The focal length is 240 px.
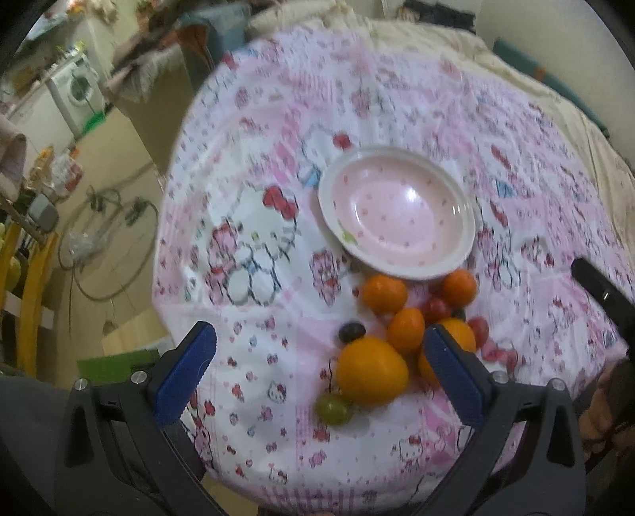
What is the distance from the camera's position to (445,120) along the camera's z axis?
37.7cm

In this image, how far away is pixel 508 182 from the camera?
0.324 m

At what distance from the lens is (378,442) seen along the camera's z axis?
0.527 feet

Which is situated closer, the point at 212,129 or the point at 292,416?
the point at 292,416

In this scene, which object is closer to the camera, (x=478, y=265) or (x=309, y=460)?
(x=309, y=460)

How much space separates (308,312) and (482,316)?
198 millimetres

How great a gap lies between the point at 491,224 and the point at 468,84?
44.9cm

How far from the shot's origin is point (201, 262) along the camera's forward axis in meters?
0.237

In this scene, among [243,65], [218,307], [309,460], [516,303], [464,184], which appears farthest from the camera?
[243,65]

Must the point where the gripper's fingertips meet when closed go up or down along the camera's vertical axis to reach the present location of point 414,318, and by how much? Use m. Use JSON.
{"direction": "down", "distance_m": 0.021}

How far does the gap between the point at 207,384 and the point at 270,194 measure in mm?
203

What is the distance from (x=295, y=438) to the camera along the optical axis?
164 millimetres

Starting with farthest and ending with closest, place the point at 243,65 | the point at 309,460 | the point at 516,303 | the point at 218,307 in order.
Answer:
the point at 243,65 > the point at 516,303 > the point at 218,307 > the point at 309,460

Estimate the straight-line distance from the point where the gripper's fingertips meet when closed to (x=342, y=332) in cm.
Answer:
9.1

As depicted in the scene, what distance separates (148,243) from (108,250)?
0.249m

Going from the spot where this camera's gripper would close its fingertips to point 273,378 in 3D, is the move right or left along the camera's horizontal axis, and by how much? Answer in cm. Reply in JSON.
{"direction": "left", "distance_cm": 3.9}

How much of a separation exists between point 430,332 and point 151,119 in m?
0.891

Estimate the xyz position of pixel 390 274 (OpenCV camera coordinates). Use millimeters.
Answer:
(68, 18, 226)

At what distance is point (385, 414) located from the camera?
0.179 m

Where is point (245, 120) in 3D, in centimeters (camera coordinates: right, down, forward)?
(-11.3, -20.9, 32.6)

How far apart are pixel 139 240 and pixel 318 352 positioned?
944mm

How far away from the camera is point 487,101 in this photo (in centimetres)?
44.4

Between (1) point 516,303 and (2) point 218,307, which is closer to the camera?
(2) point 218,307

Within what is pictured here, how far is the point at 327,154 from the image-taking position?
0.326 meters

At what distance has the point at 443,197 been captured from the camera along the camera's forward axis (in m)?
0.298

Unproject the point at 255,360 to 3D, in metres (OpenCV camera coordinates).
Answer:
(-0.054, 0.090, 0.190)

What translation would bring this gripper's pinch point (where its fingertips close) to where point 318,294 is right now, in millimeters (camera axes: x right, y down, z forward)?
(-1, 3, 100)
